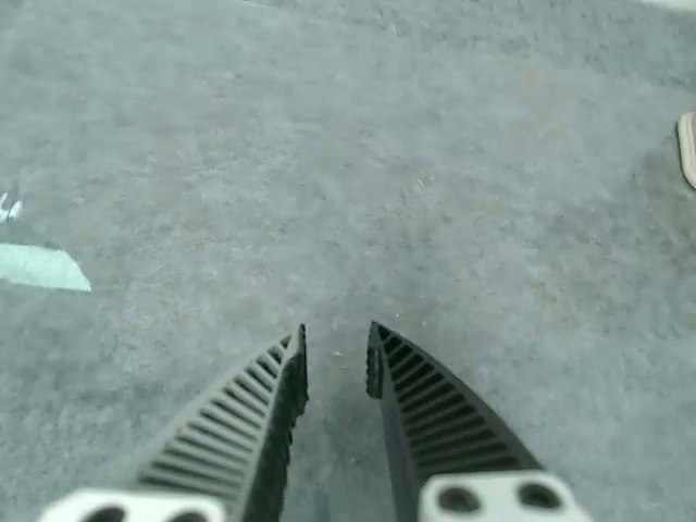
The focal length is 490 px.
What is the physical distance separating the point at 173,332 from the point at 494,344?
0.409 feet

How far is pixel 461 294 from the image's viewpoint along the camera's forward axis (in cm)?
20.6

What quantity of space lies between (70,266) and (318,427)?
0.352ft

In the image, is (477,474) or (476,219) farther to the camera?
(476,219)

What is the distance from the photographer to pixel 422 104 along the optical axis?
241 millimetres

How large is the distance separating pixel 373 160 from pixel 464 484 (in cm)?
16.9

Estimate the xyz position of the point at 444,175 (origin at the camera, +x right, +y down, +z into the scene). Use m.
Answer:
(0.049, -0.038, 0.227)

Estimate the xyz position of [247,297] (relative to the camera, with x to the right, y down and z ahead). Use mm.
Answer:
(-35, 15, 189)

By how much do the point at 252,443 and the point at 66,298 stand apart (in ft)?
0.396

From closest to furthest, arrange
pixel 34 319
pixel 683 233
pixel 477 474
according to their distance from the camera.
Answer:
pixel 477 474
pixel 34 319
pixel 683 233

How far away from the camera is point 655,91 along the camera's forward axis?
27.2cm

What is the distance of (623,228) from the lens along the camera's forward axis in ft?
0.765

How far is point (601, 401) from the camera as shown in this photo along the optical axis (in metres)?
0.198

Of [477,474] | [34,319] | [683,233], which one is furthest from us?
[683,233]

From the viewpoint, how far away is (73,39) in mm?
222

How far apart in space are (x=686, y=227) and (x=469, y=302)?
12.5 cm

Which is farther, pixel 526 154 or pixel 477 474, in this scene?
pixel 526 154

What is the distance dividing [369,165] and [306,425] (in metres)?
0.115

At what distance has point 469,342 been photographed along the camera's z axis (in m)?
0.198

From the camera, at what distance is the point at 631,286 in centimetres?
22.2

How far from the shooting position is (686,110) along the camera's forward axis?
0.888 ft

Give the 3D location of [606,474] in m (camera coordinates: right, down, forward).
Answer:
(0.101, 0.082, 0.187)
